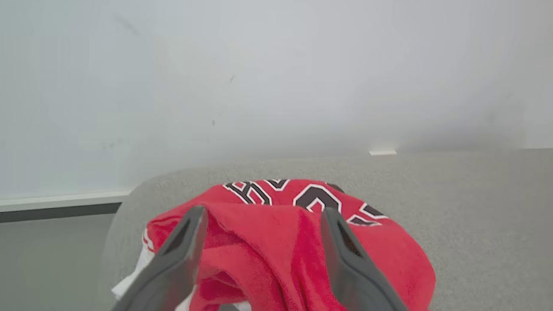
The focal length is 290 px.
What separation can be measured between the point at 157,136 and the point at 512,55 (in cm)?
73.7

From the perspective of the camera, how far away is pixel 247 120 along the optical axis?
59.0cm

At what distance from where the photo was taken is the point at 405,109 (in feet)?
2.172

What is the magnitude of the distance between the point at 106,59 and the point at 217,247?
42.8 centimetres

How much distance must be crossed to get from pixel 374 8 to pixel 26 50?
20.94 inches

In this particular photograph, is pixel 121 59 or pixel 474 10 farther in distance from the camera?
pixel 474 10

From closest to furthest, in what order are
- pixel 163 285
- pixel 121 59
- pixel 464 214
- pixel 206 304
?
pixel 163 285
pixel 206 304
pixel 464 214
pixel 121 59

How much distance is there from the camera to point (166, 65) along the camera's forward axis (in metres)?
0.486

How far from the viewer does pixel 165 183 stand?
0.340 metres

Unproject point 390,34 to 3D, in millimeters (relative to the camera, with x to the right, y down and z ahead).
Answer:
(198, -209, 541)

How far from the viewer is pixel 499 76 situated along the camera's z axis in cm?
65.9

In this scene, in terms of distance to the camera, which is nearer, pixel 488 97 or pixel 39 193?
pixel 39 193

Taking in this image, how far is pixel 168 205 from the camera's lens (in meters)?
0.307

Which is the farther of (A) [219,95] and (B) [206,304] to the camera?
(A) [219,95]

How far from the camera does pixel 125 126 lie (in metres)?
0.537

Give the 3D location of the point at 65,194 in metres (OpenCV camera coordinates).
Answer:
(-0.457, 0.083, 0.601)

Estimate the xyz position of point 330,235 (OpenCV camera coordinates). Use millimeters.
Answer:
(17, 25, 91)

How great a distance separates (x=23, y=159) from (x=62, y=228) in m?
0.179

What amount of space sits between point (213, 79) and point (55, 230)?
491 millimetres

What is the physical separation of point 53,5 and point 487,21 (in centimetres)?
70.4

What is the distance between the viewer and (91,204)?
61.7 centimetres

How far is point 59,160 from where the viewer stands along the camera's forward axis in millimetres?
547

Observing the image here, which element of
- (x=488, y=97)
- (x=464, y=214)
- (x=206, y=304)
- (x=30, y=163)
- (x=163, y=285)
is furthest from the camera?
(x=488, y=97)
